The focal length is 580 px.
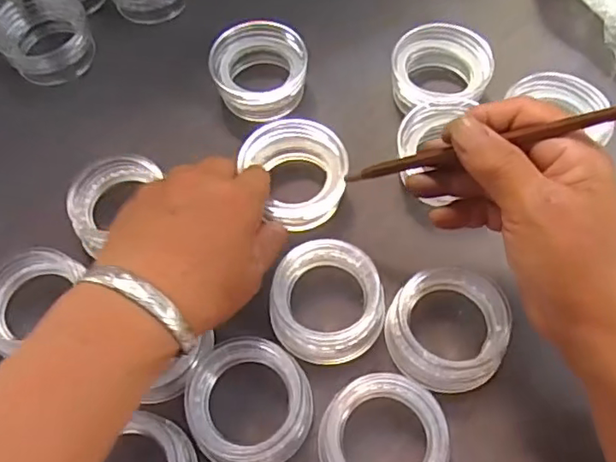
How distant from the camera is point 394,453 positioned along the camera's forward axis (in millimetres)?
313

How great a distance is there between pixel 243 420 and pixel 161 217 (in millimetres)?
123

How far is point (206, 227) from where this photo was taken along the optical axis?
26.9 centimetres

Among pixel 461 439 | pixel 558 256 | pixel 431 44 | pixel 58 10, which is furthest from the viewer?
pixel 58 10

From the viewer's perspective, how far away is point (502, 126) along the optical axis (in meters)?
0.277

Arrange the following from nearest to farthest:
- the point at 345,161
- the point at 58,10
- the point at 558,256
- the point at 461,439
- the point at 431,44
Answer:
1. the point at 558,256
2. the point at 461,439
3. the point at 345,161
4. the point at 431,44
5. the point at 58,10

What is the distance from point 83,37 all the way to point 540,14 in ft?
1.178

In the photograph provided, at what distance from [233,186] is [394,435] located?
0.527 ft

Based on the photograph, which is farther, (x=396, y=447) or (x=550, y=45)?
(x=550, y=45)

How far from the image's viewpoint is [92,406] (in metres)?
0.222

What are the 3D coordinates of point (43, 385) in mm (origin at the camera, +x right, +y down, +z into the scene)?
(-99, 58, 216)

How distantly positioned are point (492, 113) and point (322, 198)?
119mm

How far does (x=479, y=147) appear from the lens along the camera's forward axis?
0.884ft

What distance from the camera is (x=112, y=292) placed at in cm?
24.6

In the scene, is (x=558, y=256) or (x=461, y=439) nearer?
(x=558, y=256)

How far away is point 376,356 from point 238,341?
8.1 centimetres

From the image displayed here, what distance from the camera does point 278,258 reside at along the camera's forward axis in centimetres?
32.6

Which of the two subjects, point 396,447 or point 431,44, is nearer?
point 396,447

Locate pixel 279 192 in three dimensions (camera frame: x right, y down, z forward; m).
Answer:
(-0.019, -0.026, 0.387)

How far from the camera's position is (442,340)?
1.108ft

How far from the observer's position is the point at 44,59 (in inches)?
17.52

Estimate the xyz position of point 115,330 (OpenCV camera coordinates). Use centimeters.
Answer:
(-7.9, 4.1, 23.6)

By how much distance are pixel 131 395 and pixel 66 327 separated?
0.038 m
